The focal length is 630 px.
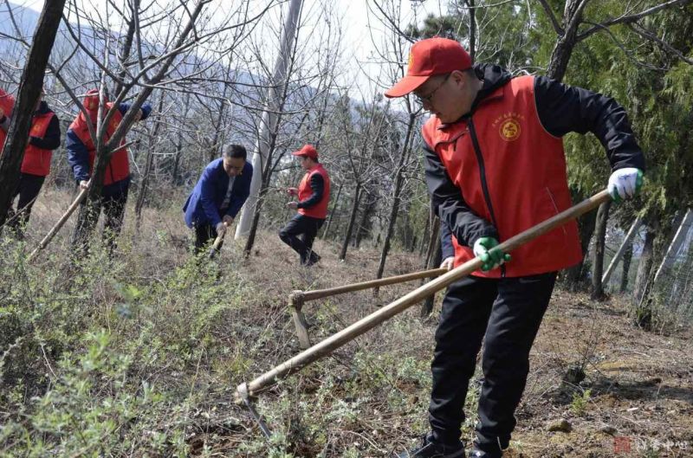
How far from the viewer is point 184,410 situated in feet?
9.15

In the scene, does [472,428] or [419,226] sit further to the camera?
[419,226]

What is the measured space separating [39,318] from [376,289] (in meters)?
4.29

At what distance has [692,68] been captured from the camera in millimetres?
6762

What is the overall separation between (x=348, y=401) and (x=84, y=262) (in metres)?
1.84

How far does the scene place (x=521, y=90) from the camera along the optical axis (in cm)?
274

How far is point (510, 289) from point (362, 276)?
732 centimetres

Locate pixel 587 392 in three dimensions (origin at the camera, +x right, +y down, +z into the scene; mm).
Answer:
(1350, 916, 3510)

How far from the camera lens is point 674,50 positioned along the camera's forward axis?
416 centimetres

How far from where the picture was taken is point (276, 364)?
3.82 meters

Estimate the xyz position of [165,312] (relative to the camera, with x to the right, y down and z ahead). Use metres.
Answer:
(-1.08, 0.50, 3.75)

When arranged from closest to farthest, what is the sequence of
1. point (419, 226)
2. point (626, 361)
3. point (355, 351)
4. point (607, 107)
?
1. point (607, 107)
2. point (355, 351)
3. point (626, 361)
4. point (419, 226)

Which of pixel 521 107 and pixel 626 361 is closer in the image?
pixel 521 107

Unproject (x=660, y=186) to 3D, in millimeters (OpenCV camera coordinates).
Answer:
(3702, -500, 7395)

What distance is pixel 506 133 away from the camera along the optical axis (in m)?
2.71

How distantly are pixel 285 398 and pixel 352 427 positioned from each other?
1.62 ft

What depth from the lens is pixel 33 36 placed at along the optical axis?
125 inches

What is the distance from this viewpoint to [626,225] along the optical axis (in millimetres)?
14711

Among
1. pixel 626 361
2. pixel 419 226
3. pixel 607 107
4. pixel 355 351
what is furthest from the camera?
pixel 419 226

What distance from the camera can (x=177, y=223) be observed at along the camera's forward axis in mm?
10359

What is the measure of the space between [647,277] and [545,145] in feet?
19.0

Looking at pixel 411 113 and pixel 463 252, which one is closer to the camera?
pixel 463 252

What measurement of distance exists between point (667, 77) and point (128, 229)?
20.0 ft
